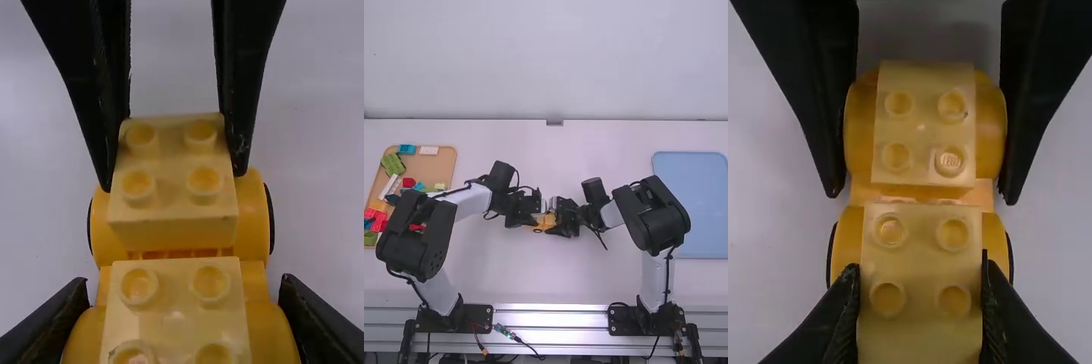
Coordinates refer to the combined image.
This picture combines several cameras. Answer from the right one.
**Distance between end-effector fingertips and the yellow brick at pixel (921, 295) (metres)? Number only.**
0.023

